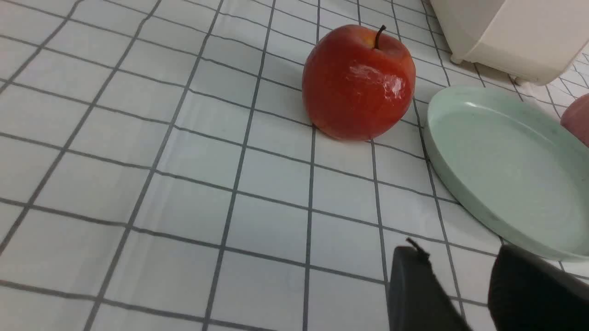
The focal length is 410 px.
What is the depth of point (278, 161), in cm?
27.0
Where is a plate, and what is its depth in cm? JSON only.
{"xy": [505, 169], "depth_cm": 34.5}
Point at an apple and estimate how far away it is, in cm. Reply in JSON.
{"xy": [359, 82], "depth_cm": 26.2}
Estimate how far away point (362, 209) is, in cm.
26.7
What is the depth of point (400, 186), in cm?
29.3
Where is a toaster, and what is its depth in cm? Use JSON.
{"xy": [515, 32], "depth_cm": 40.4}
